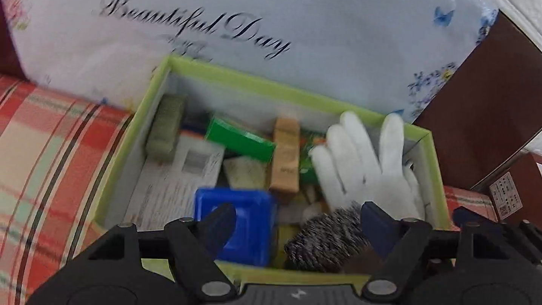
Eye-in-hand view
Were the photo reflected across its horizontal midline, where would the green-rimmed open box at column 113, row 170 end up, left or right? Answer: Left.
If I poke the green-rimmed open box at column 113, row 170 on its left side, will it slide toward the centre of the photo? Answer: Yes.
